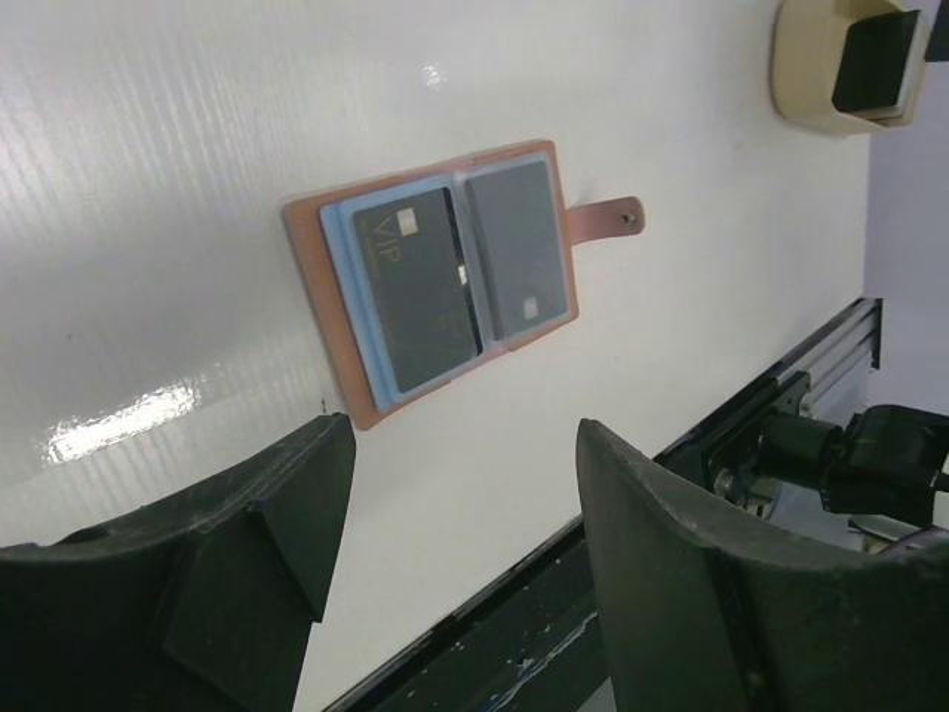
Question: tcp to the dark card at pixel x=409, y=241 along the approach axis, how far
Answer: Looks like 12.7 cm.

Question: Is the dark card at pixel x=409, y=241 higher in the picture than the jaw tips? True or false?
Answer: True.

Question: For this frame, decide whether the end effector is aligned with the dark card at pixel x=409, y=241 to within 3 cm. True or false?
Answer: false

